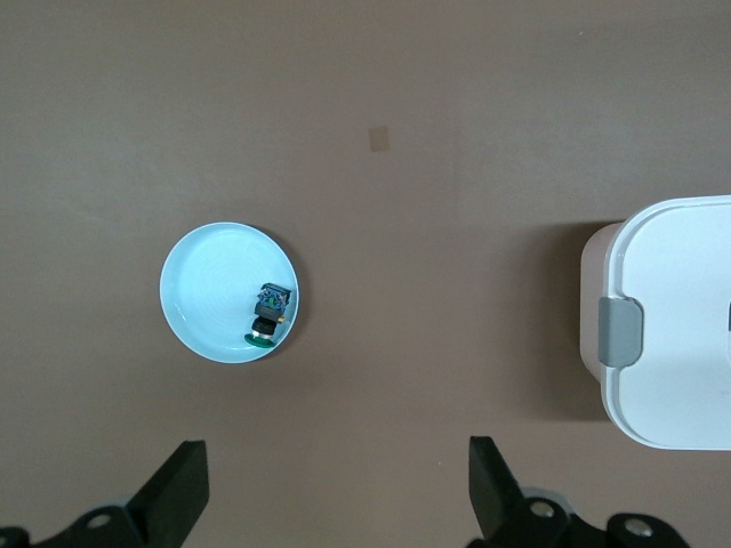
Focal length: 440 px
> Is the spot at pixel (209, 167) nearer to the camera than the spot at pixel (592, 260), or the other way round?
For the spot at pixel (592, 260) versus the spot at pixel (209, 167), closer to the camera is the spot at pixel (592, 260).
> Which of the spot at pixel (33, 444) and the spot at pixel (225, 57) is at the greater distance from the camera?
Between the spot at pixel (33, 444) and the spot at pixel (225, 57), the one lying at greater depth is the spot at pixel (33, 444).
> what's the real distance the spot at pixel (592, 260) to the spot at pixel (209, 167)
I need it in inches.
The straight-line distance between the spot at pixel (592, 260) and the spot at pixel (209, 167) is 18.6 in.
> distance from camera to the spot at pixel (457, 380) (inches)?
The distance between the camera and the spot at pixel (457, 380) comes out to 22.7 in.
